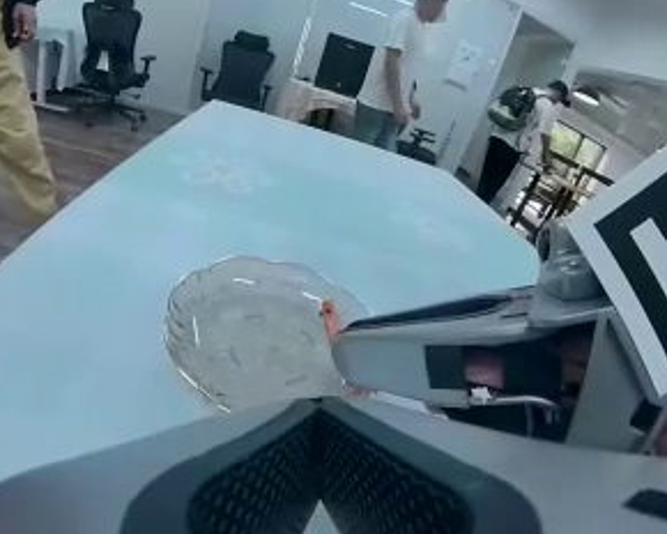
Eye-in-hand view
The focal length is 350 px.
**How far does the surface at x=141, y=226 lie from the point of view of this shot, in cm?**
32.1 cm

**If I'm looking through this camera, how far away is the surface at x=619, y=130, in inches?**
168.9 in

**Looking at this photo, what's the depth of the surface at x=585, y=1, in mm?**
2952 mm

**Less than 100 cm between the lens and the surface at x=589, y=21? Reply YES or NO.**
NO

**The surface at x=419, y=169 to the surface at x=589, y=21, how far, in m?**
4.401 m

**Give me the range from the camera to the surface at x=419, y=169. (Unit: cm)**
100.3 cm

